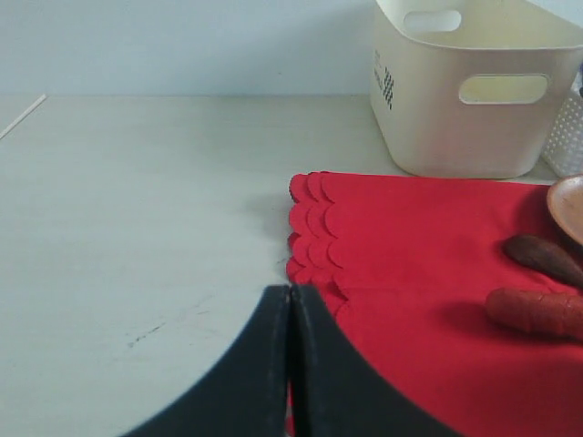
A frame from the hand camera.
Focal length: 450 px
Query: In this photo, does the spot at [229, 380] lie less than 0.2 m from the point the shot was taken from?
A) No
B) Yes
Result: B
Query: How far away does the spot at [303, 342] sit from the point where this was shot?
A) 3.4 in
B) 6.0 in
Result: A
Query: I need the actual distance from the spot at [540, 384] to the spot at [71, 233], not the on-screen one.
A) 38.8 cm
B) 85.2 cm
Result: A
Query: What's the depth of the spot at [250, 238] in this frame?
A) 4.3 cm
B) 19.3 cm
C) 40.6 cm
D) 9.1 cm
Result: C
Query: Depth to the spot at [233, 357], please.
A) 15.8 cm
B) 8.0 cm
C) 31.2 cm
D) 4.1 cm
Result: B
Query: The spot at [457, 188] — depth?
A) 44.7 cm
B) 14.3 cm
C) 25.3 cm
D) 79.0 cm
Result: A
